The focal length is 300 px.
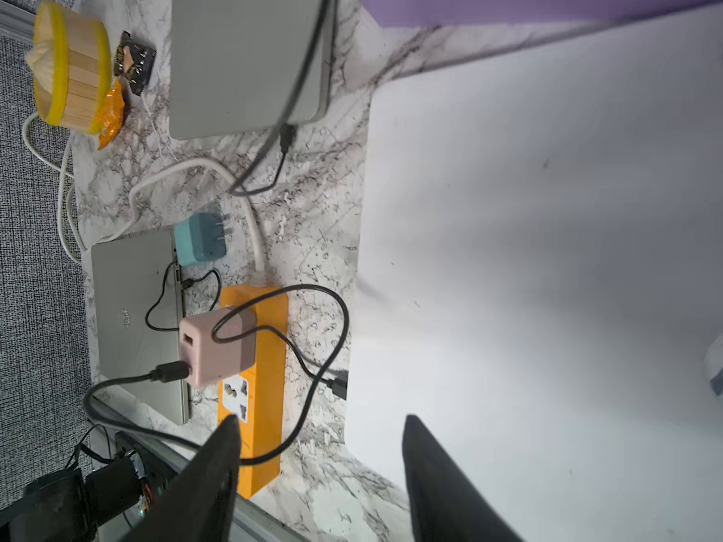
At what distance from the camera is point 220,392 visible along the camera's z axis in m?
0.250

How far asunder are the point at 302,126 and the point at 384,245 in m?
0.112

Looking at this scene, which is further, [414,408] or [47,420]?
[47,420]

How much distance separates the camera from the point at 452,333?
16.4 cm

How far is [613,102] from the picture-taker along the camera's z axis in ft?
0.415

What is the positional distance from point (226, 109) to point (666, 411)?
0.314m

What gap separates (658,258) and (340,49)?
19.2 centimetres

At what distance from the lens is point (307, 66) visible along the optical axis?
0.202 m

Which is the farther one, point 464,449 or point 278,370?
point 278,370

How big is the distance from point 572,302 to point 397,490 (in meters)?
0.148

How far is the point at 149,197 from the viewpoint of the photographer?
0.364 m

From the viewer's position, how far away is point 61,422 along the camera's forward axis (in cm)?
56.7

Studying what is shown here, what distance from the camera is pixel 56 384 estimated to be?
560 mm

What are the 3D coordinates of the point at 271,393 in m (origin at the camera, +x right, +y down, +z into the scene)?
(-0.073, 0.092, 0.239)

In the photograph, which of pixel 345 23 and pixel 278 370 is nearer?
pixel 345 23

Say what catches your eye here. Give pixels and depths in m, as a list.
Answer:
- pink charger (216,348): 0.190 m

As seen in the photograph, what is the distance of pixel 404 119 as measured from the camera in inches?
6.61

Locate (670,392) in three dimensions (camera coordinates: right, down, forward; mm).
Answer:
(110, 40, 126)
